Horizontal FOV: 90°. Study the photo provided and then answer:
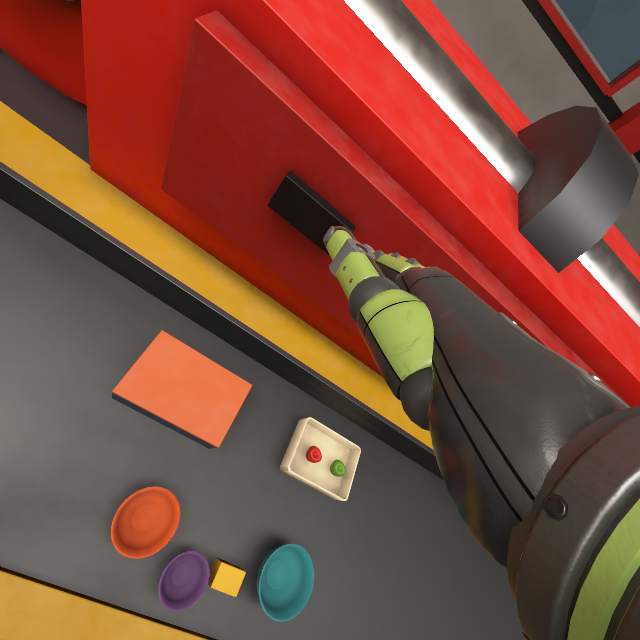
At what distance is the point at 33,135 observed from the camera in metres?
0.556

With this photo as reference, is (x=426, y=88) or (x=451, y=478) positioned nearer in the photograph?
(x=451, y=478)

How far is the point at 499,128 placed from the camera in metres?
0.496

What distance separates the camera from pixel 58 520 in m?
0.480

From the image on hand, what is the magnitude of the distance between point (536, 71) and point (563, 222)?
400.2 centimetres

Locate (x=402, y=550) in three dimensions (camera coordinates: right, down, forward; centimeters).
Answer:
(19.8, 55.3, 76.6)

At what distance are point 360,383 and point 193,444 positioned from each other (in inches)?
14.74

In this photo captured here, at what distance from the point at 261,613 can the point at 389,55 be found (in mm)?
918

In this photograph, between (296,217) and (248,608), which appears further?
(248,608)

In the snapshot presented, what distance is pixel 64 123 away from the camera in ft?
1.941

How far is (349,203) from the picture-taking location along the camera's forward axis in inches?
15.91

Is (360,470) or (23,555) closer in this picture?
(23,555)

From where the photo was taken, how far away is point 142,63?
40.2 centimetres

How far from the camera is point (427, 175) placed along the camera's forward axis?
1.259ft

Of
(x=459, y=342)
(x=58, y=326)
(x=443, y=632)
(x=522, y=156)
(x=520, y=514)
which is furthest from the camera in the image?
(x=443, y=632)

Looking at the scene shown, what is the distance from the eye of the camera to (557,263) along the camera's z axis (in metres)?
0.477

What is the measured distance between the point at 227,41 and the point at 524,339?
40.0 centimetres

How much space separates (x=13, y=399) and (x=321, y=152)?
592mm

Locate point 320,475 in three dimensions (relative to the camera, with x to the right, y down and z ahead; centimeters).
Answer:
(0.1, 35.0, 71.8)

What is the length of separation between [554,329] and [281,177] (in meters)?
0.464

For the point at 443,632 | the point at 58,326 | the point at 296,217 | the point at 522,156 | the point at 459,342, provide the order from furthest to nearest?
the point at 443,632
the point at 58,326
the point at 522,156
the point at 296,217
the point at 459,342

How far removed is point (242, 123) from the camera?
37.3cm

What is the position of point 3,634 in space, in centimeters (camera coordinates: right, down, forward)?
(-40.5, 40.3, 40.8)
